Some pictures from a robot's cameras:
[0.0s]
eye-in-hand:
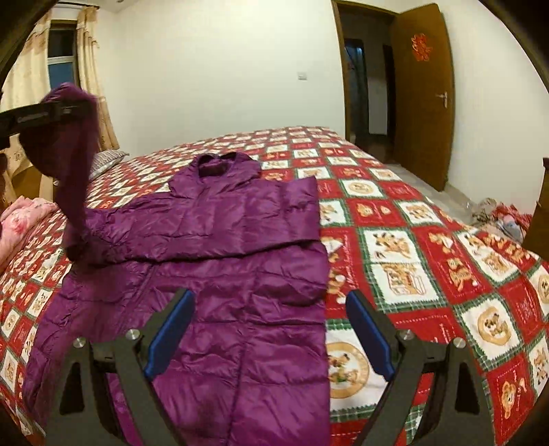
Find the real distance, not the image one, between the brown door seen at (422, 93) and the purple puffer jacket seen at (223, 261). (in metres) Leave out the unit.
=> 2.468
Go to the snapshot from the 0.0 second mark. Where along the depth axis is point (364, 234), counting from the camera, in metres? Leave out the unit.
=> 0.279
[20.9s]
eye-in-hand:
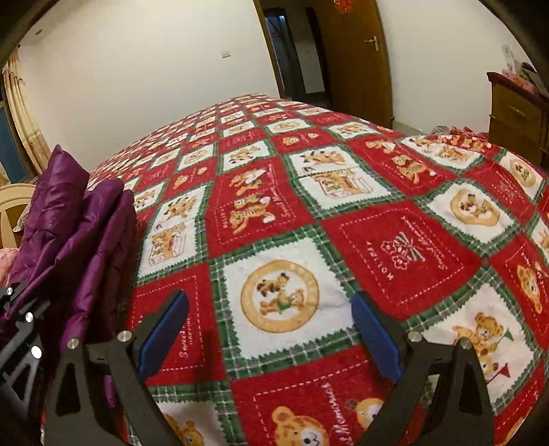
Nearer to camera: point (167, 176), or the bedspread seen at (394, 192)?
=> bedspread seen at (394, 192)
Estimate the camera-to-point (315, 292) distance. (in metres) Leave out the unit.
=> 0.122
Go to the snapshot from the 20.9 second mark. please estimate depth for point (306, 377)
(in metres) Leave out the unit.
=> 0.088
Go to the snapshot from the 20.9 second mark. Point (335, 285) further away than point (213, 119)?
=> nope
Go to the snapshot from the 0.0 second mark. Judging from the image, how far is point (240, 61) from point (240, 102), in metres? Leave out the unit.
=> 0.459
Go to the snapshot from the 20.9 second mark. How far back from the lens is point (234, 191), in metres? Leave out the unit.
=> 0.221
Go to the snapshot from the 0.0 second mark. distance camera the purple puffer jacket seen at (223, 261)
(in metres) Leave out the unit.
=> 0.239
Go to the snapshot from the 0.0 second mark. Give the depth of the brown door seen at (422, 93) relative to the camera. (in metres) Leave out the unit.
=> 1.339
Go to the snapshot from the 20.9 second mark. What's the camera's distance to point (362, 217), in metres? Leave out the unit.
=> 0.151
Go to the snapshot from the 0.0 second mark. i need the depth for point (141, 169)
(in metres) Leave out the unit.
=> 0.831
